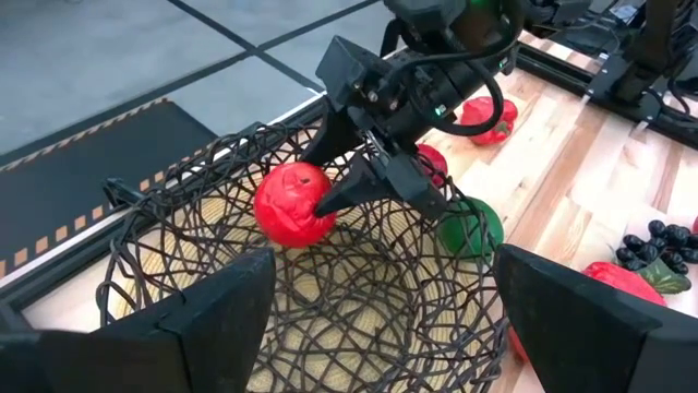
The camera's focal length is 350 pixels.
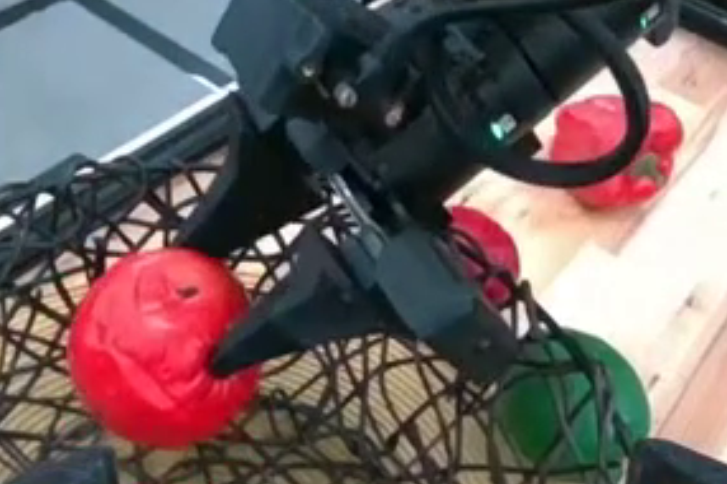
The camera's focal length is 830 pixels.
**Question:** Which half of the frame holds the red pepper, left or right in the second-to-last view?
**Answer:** right

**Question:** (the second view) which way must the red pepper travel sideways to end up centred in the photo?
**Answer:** left

